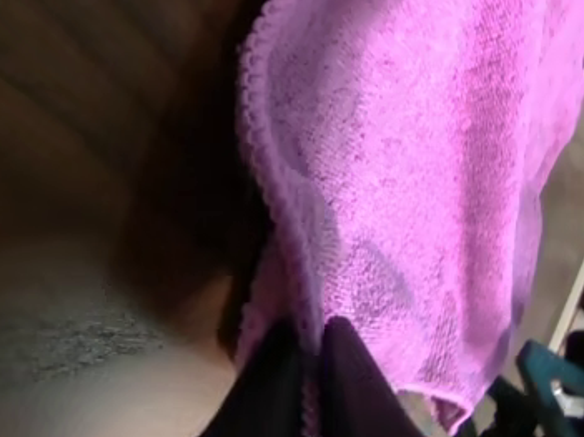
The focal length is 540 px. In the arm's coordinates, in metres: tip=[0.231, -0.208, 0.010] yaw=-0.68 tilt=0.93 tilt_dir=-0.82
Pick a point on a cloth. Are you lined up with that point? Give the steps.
Cloth: pixel (433, 100)
Where the gripper would land if lowered vertically: (197, 278)
Offset right in the image ≈ 0.083 m
Offset up in the image ≈ 0.010 m
Image right, in the arm's axes = (cos(yaw), sin(yaw)) = (cos(-0.68), sin(-0.68)) = (0.778, -0.629)
Image up, in the arm's axes = (-sin(yaw), cos(yaw)) = (0.629, 0.778)
Move = offset right × image right + offset up × image up = 0.083 × (0.778, -0.629) + 0.010 × (0.629, 0.778) = (0.071, -0.044) m
Target = tip + move = (0.231, -0.208) + (0.071, -0.044) = (0.302, -0.252) m
Length of the move = √(0.071² + (-0.044)²) = 0.084 m
Lined up (within 0.02 m)? 0.084 ≥ 0.02, so no
